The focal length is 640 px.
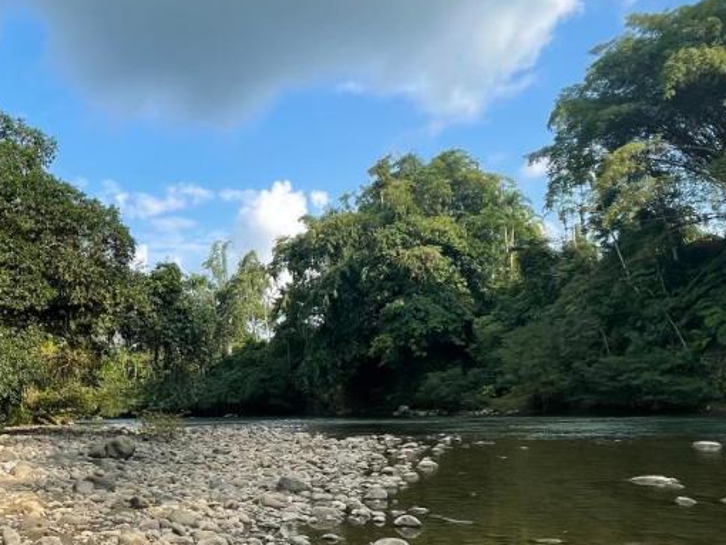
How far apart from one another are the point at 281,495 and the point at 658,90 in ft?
99.4

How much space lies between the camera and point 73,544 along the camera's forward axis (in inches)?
260

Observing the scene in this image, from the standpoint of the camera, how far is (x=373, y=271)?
37.3 meters

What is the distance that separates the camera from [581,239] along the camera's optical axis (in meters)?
38.0

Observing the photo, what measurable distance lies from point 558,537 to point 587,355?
954 inches

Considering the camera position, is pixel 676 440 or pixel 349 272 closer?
pixel 676 440

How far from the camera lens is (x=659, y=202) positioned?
3365 centimetres

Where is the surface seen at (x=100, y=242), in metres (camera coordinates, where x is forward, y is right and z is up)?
(20.96, -9.30, 1.05)

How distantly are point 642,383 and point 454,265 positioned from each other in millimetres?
12506

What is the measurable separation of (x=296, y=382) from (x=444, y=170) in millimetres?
19843

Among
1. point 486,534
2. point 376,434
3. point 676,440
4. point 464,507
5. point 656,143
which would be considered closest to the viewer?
point 486,534

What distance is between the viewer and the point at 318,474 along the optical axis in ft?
40.2

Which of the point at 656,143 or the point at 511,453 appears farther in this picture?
the point at 656,143

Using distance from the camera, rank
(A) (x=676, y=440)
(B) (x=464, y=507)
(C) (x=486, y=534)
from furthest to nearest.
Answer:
(A) (x=676, y=440) > (B) (x=464, y=507) > (C) (x=486, y=534)

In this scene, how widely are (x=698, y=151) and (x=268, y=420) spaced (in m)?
23.7

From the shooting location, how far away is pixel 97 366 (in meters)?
21.7

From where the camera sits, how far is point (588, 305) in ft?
108

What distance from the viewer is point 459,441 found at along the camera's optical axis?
19175 millimetres

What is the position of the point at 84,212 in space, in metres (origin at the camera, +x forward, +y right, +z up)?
(19.94, -9.42, 2.02)

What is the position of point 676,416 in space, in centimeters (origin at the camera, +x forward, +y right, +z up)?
(2588, 1002, -501)

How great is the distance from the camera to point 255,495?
32.8 ft

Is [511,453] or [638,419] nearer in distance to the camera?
[511,453]

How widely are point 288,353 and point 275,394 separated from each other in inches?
112
